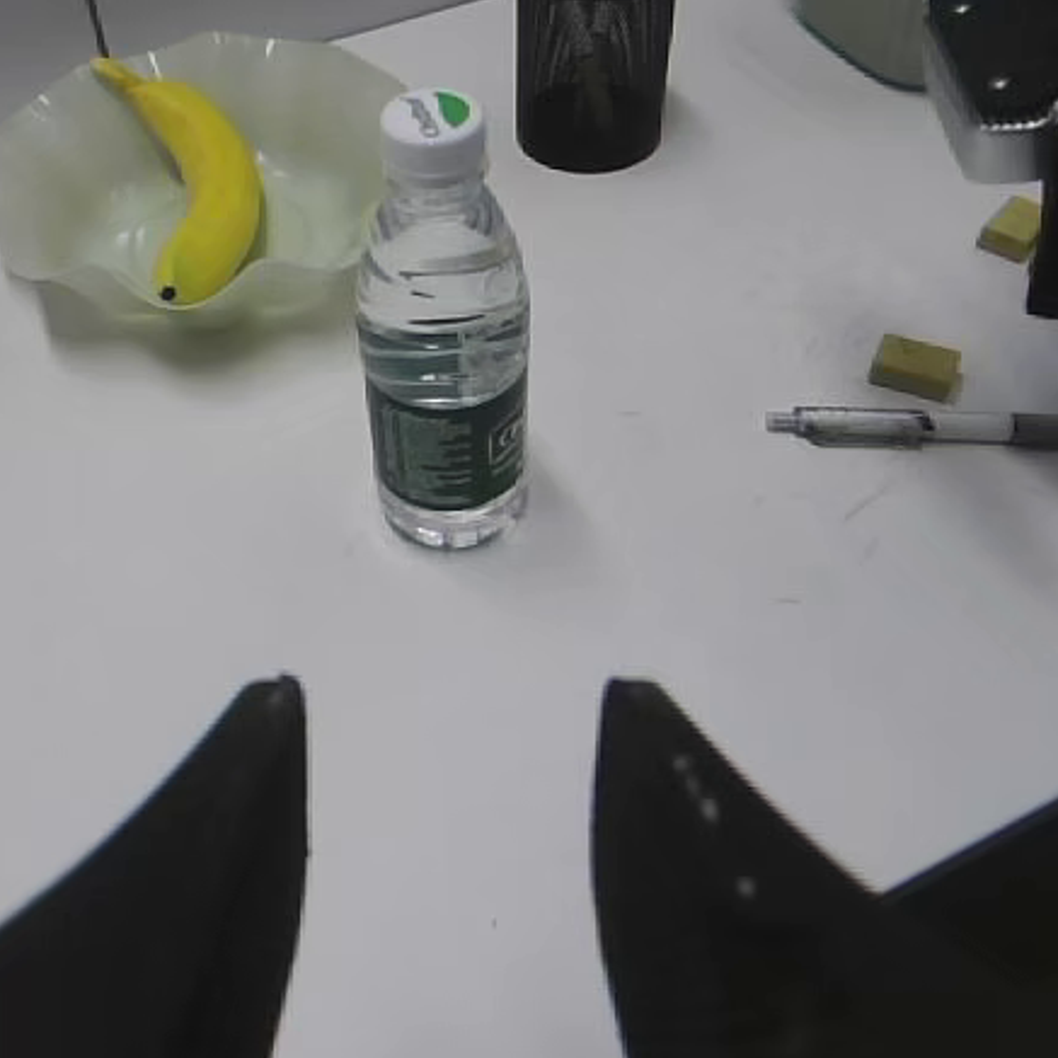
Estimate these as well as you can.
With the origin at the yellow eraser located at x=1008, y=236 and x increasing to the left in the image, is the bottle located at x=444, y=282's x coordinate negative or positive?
positive
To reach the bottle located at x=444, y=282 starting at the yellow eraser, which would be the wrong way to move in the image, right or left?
right
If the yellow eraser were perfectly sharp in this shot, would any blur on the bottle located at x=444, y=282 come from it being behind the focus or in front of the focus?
in front of the focus
